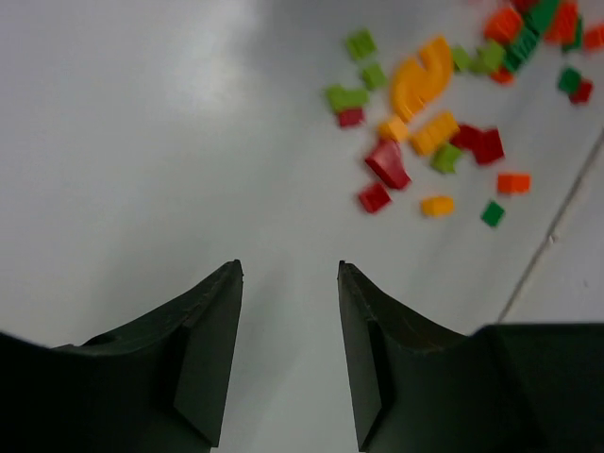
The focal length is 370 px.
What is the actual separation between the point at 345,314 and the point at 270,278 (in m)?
0.117

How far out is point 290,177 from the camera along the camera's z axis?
9.28 inches

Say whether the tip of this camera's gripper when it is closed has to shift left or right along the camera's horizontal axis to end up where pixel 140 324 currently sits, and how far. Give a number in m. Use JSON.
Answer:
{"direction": "left", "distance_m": 0.033}

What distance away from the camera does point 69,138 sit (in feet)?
0.655

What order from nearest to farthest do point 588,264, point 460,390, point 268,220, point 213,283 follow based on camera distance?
point 460,390 < point 213,283 < point 268,220 < point 588,264

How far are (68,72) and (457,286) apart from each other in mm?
289

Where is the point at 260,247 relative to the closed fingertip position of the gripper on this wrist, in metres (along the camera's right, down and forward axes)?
(-0.022, -0.005, 0.088)

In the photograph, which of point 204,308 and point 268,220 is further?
point 268,220

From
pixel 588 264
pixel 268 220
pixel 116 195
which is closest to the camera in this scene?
pixel 116 195

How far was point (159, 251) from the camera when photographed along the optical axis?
22.1cm

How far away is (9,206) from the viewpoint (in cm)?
19.7

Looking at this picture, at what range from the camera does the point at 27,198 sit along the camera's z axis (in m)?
0.199

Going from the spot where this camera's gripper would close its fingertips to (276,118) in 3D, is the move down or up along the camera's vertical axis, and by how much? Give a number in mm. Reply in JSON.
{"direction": "up", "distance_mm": 85}

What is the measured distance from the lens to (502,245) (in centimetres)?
28.9

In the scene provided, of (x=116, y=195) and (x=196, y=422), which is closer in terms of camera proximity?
(x=196, y=422)

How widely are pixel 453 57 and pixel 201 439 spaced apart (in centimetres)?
26.2

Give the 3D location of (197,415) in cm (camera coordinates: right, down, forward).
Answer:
(-2.7, 4.8, 9.2)

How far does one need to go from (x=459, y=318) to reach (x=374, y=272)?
8.6 centimetres

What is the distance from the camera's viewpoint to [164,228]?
0.220 metres

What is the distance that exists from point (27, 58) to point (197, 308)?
0.599 ft

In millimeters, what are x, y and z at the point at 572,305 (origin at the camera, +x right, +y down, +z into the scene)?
(227, 67, 311)

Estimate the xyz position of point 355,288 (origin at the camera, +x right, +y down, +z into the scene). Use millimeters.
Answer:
(15, 19, 114)

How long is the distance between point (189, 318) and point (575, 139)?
0.330 meters

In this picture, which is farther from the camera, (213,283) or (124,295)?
(124,295)

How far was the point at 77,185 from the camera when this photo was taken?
204mm

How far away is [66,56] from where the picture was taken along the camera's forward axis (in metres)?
0.194

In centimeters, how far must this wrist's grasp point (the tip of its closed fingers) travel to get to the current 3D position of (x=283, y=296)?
10.2
